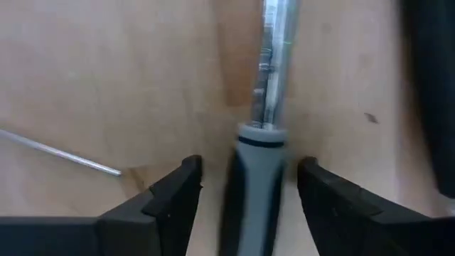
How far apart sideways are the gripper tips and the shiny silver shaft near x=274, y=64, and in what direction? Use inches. 0.2in to the right
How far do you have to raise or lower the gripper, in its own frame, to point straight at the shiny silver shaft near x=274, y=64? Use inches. 1.9in up
